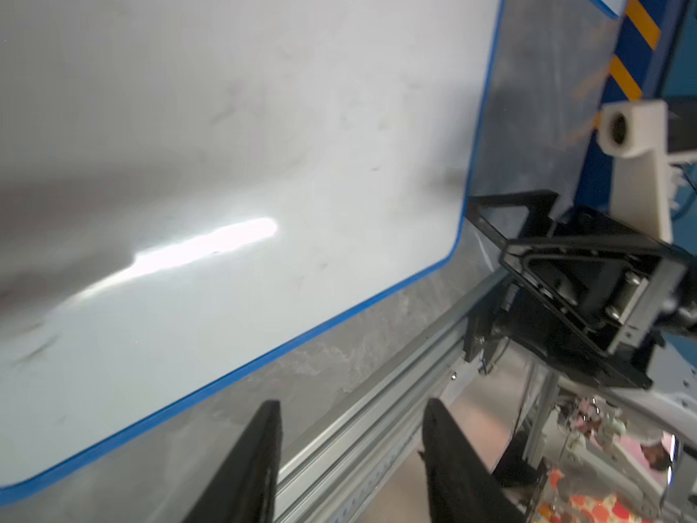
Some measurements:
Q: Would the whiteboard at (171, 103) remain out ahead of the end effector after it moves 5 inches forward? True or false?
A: false
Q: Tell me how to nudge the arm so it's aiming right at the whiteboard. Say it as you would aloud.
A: left: two inches, up: three inches
